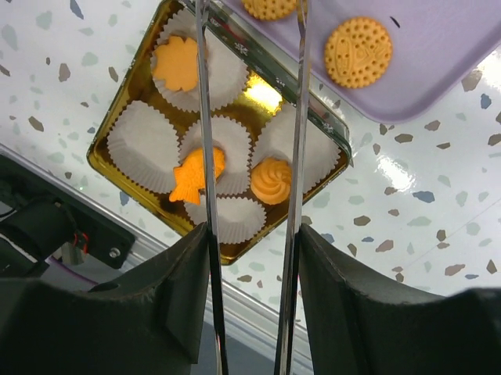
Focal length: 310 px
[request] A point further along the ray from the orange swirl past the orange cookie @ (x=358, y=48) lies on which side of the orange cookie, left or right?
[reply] right
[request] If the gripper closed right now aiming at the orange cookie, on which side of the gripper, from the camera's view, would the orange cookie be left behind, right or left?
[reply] right
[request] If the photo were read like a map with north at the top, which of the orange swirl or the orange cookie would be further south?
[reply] the orange swirl
